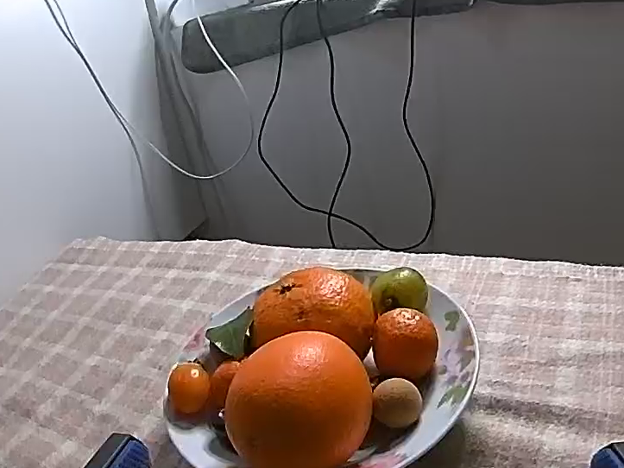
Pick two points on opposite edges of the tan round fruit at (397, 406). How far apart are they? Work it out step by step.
True size ≈ 2.6 cm
Edges: (397, 377), (397, 430)
Apparent size = 430 − 377 = 53 px
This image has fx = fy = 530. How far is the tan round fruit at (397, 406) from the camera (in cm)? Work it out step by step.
Distance = focal length × true size ÷ apparent size = 530 × 2.6 ÷ 53 = 26.0 cm
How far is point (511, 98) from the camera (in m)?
0.58
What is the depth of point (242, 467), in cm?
24.7
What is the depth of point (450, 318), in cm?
30.6
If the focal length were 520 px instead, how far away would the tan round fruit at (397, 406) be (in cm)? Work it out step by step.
Distance = focal length × true size ÷ apparent size = 520 × 2.6 ÷ 53 = 25.5 cm
